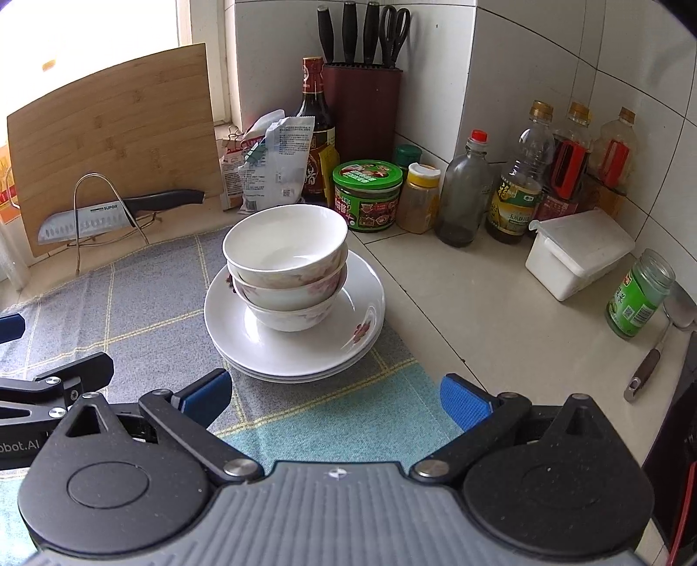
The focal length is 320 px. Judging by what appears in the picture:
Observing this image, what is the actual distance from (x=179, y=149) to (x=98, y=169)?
0.133 m

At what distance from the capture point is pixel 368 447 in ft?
0.847

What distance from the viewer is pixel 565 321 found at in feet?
1.192

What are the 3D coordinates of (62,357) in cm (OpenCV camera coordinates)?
(-35.1, 7.8, 29.4)

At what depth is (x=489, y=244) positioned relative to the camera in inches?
18.55

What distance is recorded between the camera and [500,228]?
0.464 meters

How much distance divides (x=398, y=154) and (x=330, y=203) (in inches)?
5.24

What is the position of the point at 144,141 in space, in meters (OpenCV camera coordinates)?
(-0.282, -0.227, 0.370)

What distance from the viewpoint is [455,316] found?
367 millimetres

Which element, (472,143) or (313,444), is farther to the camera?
(472,143)

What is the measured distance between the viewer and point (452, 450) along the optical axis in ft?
0.203

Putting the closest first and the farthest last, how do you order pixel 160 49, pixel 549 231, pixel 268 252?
pixel 268 252, pixel 549 231, pixel 160 49

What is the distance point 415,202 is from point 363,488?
0.445 m

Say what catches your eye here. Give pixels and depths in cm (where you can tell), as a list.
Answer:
- green-lidded jar (368,196): 42.9 cm
- plates (296,343): 31.2 cm
- bowls (287,265)

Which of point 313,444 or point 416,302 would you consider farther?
point 416,302

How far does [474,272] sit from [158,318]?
0.419m

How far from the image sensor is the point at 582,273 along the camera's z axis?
0.327 meters

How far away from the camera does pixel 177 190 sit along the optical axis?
41.1 centimetres
